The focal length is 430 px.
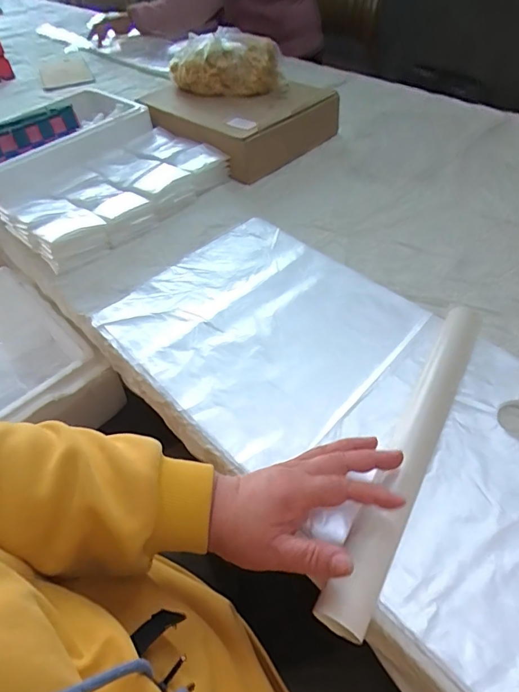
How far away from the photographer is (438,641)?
316 mm

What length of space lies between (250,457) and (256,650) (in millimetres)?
160

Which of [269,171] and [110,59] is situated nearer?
[269,171]

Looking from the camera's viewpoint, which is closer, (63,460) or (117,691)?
(117,691)

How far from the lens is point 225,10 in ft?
4.024

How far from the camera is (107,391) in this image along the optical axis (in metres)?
0.657

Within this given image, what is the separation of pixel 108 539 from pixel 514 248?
60.4cm

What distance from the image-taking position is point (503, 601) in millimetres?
332

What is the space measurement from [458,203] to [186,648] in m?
0.669

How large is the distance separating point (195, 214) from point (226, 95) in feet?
0.932

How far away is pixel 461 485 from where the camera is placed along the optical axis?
15.26 inches

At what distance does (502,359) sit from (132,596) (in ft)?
1.422

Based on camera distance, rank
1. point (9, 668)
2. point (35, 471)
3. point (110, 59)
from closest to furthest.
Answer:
point (9, 668) → point (35, 471) → point (110, 59)

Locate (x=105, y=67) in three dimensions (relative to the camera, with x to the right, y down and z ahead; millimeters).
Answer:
(-429, -777, 1193)

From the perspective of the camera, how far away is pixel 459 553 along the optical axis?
1.157ft

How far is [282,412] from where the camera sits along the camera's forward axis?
1.495 ft

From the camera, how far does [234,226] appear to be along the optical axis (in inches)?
26.64

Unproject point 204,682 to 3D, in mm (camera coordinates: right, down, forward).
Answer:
(-40, 246, 312)

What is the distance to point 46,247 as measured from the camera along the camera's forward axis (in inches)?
23.81

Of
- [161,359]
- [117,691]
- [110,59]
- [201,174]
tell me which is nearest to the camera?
[117,691]

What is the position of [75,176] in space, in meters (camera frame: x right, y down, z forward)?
(-0.324, -0.299, 0.753)

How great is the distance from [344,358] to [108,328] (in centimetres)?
29.6

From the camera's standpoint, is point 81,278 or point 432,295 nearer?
point 432,295
